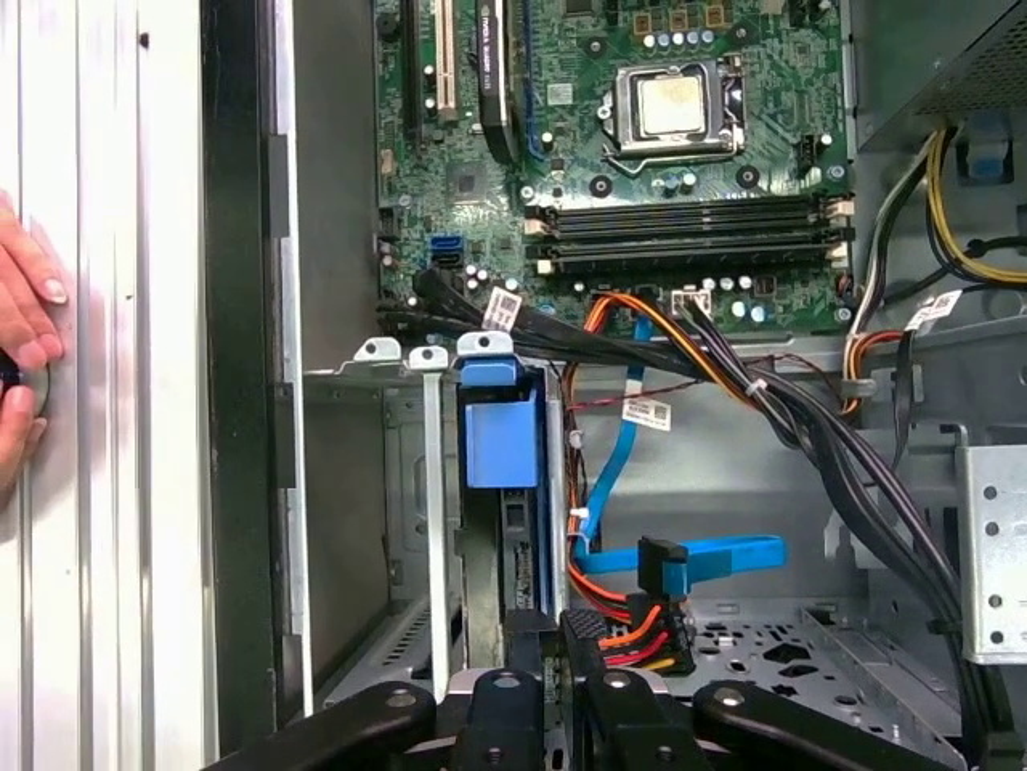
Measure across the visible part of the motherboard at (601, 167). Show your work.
Physical size ≈ 24.8 cm
Endpoints: (379, 167), (849, 167)
Apparent size = 849 - 379 = 470 px
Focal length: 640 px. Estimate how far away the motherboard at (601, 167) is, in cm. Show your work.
Distance from the camera = focal length × physical size / apparent size = 640 × 24.8 / 470 = 33.8 cm
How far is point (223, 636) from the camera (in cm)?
19.0
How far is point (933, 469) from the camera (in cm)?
27.7
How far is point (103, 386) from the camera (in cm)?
39.1
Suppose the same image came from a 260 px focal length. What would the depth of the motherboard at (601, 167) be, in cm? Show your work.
Distance from the camera = focal length × physical size / apparent size = 260 × 24.8 / 470 = 13.7 cm
